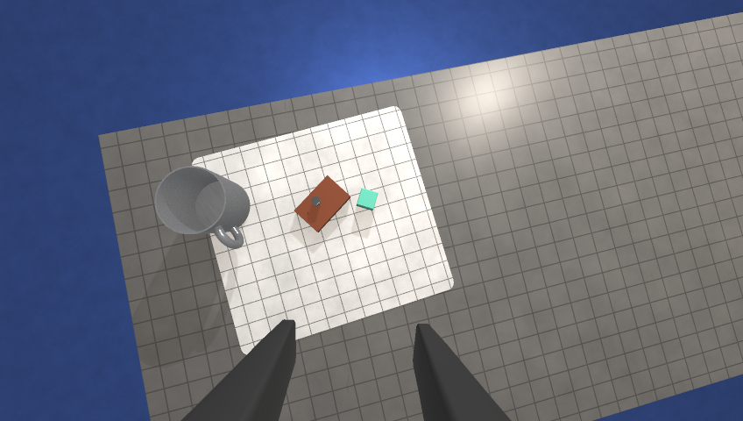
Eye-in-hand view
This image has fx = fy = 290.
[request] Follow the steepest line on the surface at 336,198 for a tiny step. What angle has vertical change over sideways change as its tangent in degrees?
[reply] 0°
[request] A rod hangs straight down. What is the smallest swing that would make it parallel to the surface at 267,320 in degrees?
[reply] 90°
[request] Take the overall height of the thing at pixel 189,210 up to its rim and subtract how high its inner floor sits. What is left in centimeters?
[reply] 7.5 cm
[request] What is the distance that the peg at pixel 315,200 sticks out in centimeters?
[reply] 1.3 cm
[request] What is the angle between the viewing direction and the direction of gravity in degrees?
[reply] 6°
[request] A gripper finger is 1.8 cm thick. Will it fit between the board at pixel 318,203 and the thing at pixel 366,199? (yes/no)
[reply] no
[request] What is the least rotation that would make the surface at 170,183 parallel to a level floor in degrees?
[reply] 89°
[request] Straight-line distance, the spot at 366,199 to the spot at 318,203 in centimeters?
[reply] 6.1 cm
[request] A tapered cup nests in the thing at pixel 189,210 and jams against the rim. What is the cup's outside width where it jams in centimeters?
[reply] 6.9 cm
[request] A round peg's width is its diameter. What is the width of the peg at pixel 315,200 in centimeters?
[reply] 1.1 cm
